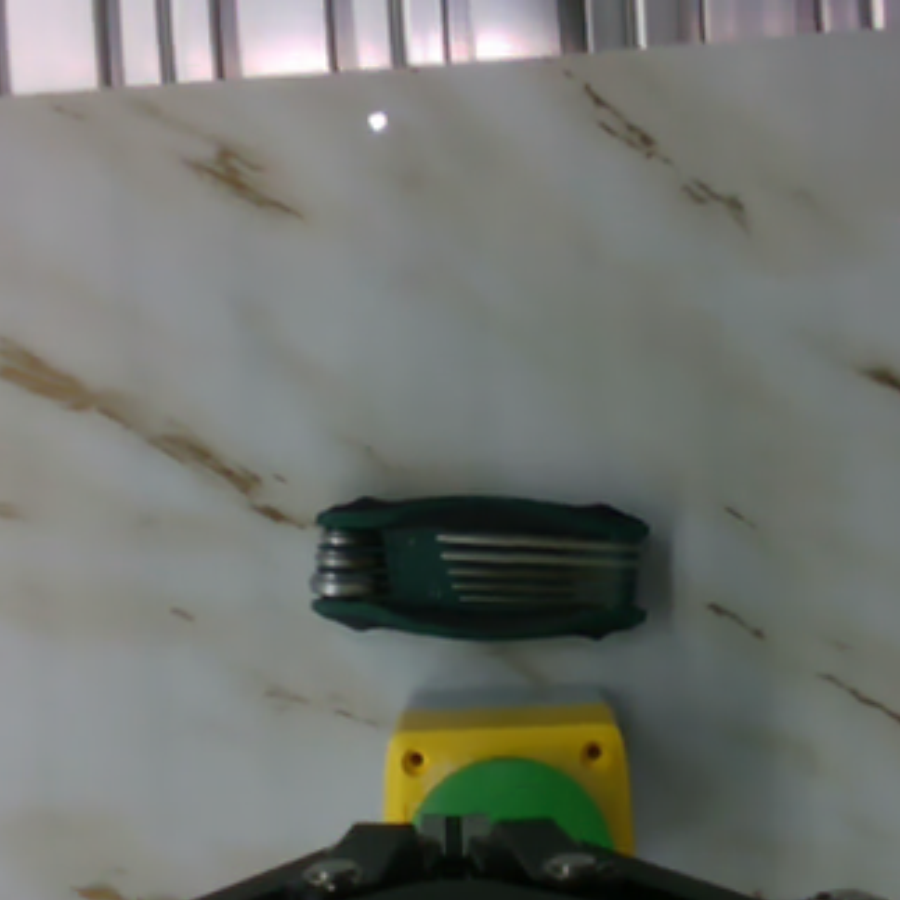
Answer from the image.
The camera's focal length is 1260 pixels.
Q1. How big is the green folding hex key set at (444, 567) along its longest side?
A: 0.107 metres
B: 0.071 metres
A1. A

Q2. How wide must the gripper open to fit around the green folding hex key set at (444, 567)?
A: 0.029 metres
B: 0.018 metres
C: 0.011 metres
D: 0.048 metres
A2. D

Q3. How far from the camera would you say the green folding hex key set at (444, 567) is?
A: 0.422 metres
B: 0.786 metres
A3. A

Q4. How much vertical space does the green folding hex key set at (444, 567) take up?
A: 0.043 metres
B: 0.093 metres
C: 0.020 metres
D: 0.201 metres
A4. C

